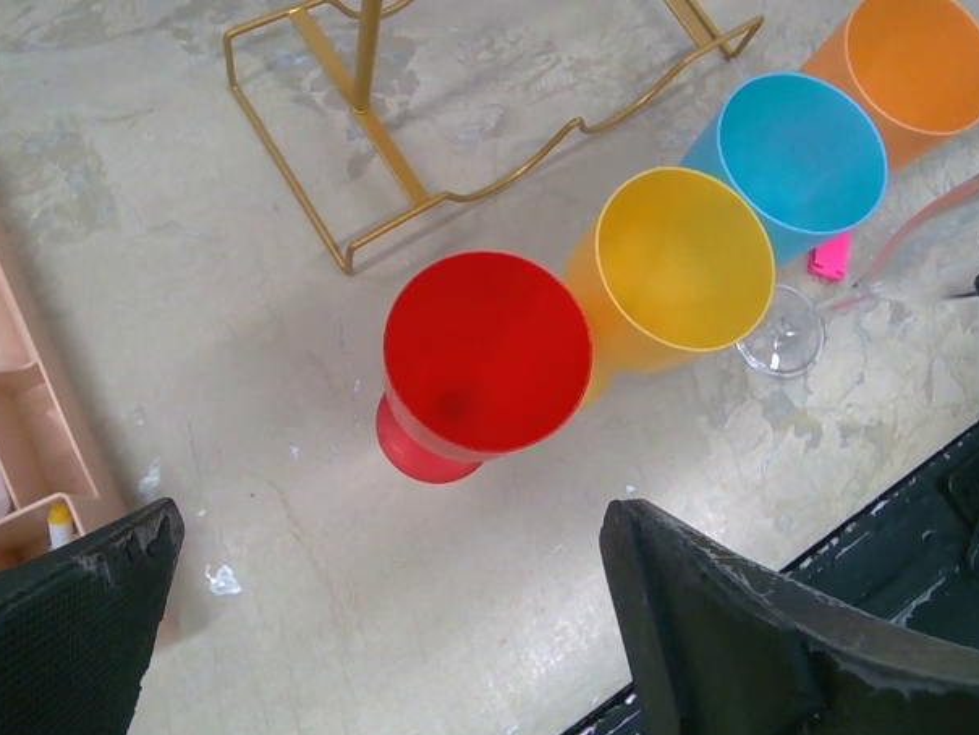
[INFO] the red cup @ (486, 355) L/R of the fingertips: right
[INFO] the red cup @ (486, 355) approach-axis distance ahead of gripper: 7 in
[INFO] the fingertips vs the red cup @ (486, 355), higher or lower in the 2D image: lower
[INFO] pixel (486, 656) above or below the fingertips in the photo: below
